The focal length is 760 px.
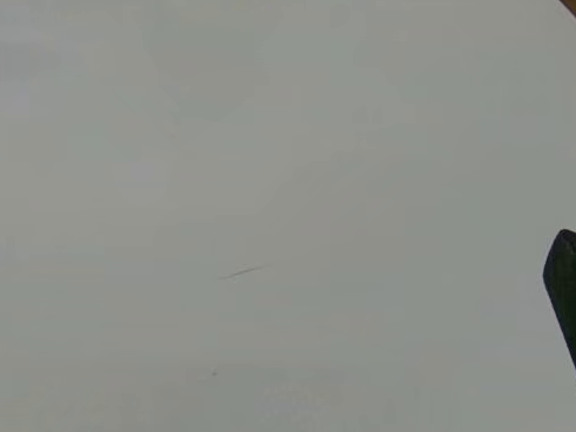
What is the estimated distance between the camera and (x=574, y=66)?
51.2cm

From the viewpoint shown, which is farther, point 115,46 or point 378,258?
point 115,46

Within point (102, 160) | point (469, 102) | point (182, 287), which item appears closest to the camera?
point (182, 287)

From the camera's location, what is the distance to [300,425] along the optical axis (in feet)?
0.884

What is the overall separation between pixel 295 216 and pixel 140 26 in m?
0.223

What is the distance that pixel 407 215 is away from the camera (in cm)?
37.2

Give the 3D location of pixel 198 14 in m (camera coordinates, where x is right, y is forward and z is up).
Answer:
(-0.064, 0.537, 0.139)

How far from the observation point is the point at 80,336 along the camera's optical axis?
0.291 metres

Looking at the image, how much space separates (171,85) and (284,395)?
0.778 ft

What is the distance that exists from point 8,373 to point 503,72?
0.358 metres

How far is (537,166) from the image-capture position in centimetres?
41.7

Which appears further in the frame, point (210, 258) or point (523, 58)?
point (523, 58)

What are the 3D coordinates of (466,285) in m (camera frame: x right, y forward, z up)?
(0.075, 0.337, -0.031)

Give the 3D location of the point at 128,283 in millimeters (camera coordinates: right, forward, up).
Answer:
(-69, 317, -29)

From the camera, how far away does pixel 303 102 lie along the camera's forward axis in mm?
448

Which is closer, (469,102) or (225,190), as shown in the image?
(225,190)

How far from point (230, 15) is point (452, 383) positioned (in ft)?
1.089

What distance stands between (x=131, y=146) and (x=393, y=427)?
0.209 meters

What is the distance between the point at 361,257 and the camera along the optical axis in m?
0.345

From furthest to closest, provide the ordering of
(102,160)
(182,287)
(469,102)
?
(469,102) > (102,160) > (182,287)

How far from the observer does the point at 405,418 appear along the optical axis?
0.910ft

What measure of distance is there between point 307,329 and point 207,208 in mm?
88

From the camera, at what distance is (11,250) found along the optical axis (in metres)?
0.327
